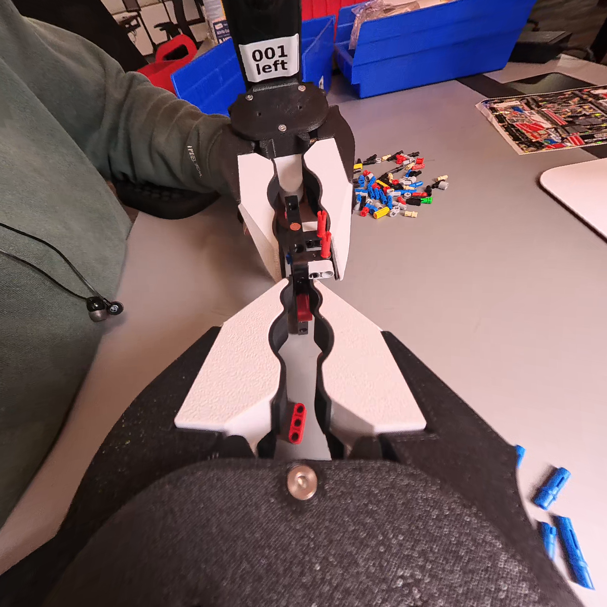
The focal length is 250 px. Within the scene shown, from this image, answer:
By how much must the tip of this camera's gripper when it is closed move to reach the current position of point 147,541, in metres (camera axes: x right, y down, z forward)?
(-0.026, 0.054, -0.111)

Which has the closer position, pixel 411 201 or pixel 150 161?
pixel 411 201

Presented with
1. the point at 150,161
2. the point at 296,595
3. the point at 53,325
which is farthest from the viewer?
the point at 150,161

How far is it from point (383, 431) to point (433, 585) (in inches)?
1.05

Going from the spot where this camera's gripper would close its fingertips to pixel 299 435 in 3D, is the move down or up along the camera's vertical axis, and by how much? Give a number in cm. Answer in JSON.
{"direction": "down", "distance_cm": 9.5}

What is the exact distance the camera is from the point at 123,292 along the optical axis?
27.0cm

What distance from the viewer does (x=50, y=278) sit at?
7.93 inches

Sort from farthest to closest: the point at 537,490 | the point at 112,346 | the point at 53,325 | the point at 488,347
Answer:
the point at 112,346 > the point at 53,325 > the point at 488,347 > the point at 537,490

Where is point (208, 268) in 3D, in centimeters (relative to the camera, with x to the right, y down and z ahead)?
(-10.1, -3.7, 27.0)

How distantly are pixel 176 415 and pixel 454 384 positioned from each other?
168mm

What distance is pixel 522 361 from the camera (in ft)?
0.55

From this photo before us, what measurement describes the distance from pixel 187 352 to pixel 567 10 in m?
4.90

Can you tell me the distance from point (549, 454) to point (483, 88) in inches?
22.03

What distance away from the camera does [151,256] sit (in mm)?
299

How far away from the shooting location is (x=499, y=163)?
30.2 centimetres

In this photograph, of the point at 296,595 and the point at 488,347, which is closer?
the point at 296,595

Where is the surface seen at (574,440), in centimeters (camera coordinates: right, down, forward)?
(14.9, 7.5, 14.1)

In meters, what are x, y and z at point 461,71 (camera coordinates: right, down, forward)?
(0.289, -0.422, 0.465)

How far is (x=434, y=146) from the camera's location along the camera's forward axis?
1.142ft

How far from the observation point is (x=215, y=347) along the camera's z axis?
3.40 inches

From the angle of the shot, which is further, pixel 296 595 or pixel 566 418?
pixel 566 418

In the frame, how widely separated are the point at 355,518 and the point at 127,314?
0.28m

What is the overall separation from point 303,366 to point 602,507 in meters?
0.17

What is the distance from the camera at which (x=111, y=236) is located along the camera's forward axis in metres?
0.28

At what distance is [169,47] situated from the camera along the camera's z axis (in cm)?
96.6

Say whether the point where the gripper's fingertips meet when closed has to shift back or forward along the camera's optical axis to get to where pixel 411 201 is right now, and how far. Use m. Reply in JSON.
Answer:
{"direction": "forward", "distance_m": 0.126}

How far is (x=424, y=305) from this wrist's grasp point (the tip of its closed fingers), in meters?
0.11
